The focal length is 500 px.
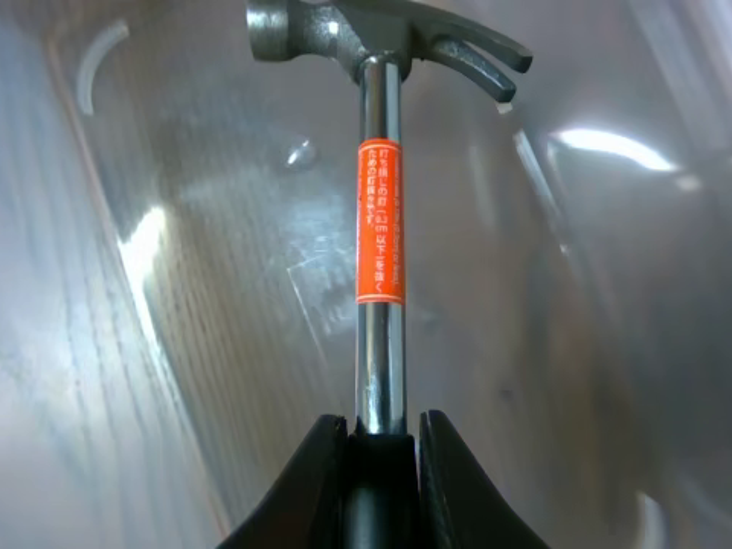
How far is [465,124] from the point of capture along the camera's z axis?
19.1 cm

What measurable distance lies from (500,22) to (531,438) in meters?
0.161

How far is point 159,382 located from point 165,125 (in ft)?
0.331

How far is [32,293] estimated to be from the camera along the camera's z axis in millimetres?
196

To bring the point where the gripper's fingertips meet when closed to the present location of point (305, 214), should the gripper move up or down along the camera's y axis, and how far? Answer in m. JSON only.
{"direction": "up", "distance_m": 0.058}

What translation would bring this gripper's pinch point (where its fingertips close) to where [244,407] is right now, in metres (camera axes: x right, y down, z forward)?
(-0.047, 0.017, 0.095)

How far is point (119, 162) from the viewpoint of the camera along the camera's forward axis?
19.7 cm

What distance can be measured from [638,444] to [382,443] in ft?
0.476

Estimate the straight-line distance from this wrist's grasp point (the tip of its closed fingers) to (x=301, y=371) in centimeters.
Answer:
9.8

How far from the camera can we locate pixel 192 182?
19.5 centimetres

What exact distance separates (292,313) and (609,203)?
0.129 meters

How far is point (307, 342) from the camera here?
0.624 ft

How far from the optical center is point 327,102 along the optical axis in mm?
194

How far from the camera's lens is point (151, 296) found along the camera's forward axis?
0.194 metres

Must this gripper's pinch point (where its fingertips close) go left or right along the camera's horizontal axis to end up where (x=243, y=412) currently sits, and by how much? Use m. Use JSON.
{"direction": "left", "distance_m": 0.048}

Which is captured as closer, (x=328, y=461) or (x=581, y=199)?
(x=328, y=461)

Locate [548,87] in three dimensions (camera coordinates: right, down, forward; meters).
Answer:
(0.071, -0.073, 0.190)

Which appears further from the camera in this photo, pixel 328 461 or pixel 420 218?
pixel 420 218

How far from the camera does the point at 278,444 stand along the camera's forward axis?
0.621ft

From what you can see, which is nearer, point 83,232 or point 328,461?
point 328,461

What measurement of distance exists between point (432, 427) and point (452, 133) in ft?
0.447

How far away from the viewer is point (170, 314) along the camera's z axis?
7.61 inches

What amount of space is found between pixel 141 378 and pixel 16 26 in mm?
153

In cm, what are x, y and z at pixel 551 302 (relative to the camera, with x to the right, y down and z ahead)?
(7.0, 1.1, 18.7)

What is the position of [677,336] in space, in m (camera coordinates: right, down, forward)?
(0.118, 0.023, 0.184)
